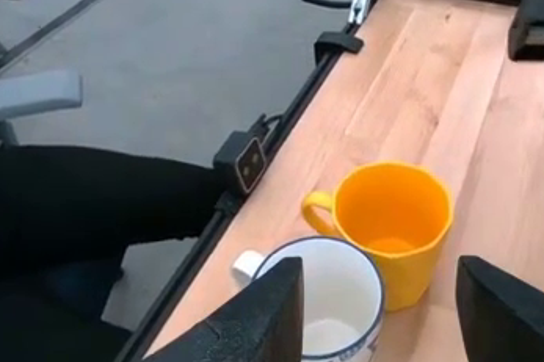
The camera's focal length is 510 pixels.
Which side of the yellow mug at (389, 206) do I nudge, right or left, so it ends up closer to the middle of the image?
right
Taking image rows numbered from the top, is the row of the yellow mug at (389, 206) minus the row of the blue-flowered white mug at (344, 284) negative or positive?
negative
